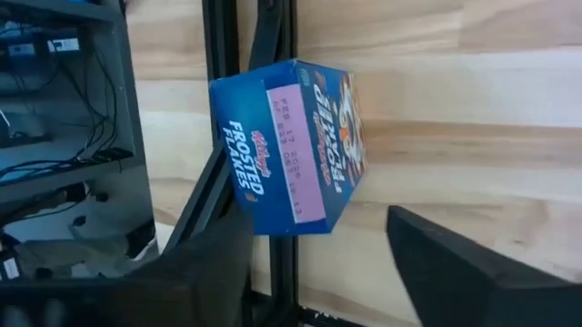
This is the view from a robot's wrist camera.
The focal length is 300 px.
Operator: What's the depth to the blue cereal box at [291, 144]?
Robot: 12.3 centimeters.
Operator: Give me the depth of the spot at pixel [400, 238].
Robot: 9.4 centimeters.
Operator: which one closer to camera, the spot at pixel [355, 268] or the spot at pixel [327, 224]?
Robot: The spot at pixel [327, 224].
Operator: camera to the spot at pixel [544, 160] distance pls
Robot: 18.6 centimeters.
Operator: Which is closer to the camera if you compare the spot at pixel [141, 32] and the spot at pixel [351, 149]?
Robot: The spot at pixel [351, 149].
